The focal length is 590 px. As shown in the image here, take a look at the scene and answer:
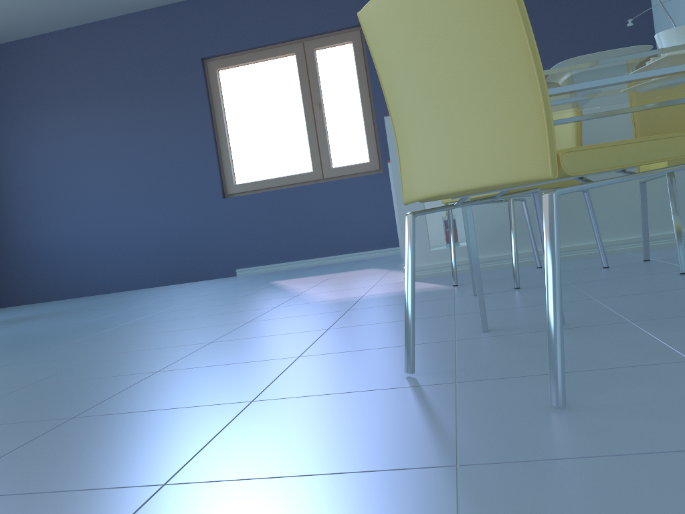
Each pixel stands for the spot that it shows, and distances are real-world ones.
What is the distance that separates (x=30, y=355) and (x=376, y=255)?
3272mm

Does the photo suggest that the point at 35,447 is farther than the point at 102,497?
Yes

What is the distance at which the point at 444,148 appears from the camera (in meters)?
1.02

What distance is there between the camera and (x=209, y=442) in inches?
37.0

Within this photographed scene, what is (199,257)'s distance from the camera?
545 centimetres

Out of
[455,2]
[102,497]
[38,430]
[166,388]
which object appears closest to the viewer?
[102,497]

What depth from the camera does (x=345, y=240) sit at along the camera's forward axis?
17.0 ft

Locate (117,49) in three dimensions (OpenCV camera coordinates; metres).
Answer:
(-2.06, -1.90, 5.44)

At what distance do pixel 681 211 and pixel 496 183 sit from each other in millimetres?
2148

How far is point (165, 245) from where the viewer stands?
550 cm

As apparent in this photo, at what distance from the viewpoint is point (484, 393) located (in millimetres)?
979

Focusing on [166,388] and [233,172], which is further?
[233,172]

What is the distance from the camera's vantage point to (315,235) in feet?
17.2

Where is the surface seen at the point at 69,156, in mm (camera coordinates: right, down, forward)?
(-2583, -952, 5607)

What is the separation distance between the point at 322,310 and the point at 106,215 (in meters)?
4.01

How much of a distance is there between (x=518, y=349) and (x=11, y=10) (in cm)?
538

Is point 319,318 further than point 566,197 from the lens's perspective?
No

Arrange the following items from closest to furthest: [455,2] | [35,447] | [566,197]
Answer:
[455,2]
[35,447]
[566,197]

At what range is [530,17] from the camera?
4763mm

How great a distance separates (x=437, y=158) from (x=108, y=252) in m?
5.16

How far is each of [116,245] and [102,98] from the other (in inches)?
53.9

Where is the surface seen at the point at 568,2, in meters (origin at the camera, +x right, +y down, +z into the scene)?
(1.80, -2.02, 4.71)

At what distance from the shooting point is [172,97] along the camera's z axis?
537cm
